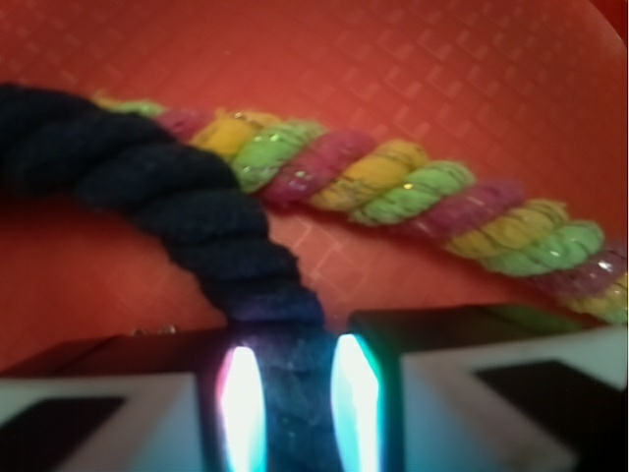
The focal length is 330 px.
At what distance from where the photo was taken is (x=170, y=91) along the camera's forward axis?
0.083 meters

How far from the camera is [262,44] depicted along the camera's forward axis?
3.43 inches

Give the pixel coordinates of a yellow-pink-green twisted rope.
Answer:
[413, 192]

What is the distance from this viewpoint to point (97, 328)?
0.077m

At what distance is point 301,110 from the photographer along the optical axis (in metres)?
0.086

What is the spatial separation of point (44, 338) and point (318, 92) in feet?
0.309

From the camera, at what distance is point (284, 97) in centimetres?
8.6

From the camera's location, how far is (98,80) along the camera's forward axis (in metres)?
0.082

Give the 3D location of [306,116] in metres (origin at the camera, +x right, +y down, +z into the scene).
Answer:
(0.002, -0.033, 0.086)

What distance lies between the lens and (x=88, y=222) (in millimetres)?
79

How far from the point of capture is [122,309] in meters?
0.078

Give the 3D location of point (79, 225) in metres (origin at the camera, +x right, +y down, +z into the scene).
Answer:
(-0.055, -0.004, 0.078)
